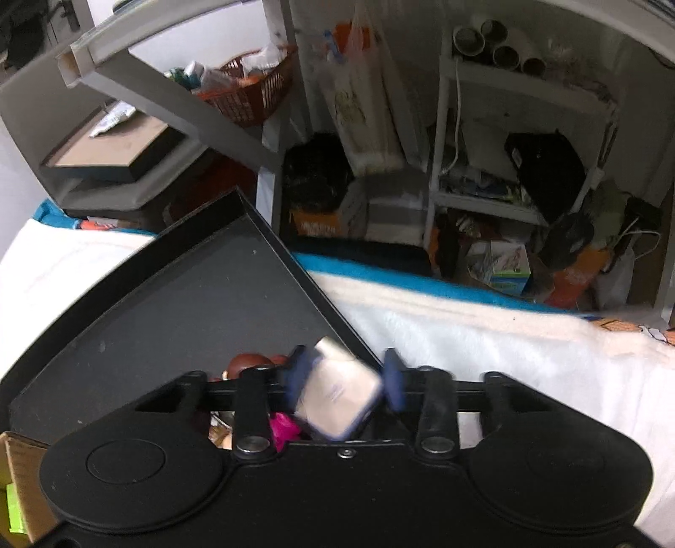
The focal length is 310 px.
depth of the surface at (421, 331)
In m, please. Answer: 0.197 m
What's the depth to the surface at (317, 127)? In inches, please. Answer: 26.9 in
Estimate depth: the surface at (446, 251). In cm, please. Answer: 71.8 cm
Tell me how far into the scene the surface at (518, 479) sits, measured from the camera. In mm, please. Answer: 42 mm
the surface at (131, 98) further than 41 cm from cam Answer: Nope
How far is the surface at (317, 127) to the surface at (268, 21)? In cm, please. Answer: 29.1 cm
